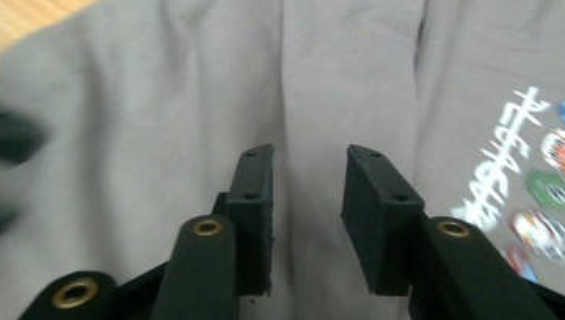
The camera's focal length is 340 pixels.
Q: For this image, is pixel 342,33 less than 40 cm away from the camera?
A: Yes.
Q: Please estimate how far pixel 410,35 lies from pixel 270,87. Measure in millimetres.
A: 77
